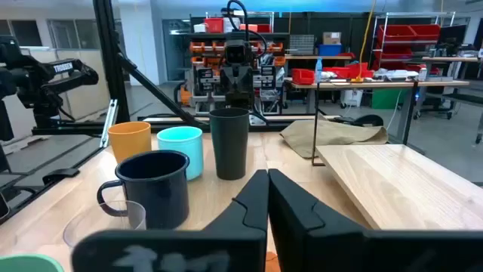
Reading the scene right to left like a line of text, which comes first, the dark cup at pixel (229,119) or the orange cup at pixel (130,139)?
the dark cup

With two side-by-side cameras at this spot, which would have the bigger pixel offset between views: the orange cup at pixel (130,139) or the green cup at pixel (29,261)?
the green cup

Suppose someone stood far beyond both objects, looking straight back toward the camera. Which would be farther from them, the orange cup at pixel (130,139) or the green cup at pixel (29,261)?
the green cup

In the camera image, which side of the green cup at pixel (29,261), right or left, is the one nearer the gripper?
right

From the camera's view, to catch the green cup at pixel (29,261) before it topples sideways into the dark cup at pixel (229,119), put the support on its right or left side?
right

